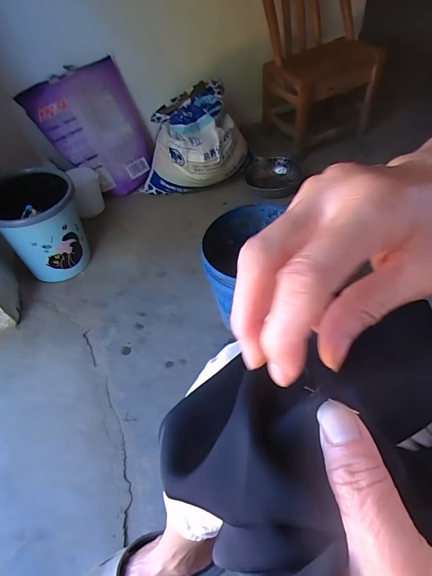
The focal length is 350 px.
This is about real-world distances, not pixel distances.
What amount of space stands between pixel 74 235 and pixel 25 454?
1.918ft

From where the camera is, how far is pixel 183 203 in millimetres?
1300

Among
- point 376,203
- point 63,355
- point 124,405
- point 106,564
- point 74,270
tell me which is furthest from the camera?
point 74,270

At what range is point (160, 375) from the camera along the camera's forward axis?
875 mm

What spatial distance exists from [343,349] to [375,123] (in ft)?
5.590

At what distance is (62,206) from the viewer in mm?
940

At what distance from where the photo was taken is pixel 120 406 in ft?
2.725

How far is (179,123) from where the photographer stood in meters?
1.085

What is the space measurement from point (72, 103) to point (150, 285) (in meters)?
0.677

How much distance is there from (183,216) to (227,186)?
196 mm

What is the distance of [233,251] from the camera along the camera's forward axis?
36.15 inches

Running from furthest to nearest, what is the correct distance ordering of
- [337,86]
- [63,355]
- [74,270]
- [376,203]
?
[337,86], [74,270], [63,355], [376,203]

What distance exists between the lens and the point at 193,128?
1094 mm

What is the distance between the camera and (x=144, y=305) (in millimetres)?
1018

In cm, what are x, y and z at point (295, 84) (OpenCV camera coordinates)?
(28.2, -71.7, 122.2)

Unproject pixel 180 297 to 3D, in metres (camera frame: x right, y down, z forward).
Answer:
(-0.103, 0.029, 1.009)

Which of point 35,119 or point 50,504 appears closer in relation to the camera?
point 50,504

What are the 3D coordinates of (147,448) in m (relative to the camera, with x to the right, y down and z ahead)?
(-0.152, 0.355, 0.764)

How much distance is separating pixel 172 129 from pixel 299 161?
52.6 centimetres

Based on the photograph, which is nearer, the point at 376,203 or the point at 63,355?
the point at 376,203

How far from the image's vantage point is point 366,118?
1480 millimetres

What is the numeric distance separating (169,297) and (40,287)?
1.371 ft

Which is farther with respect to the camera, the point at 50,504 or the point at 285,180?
the point at 285,180
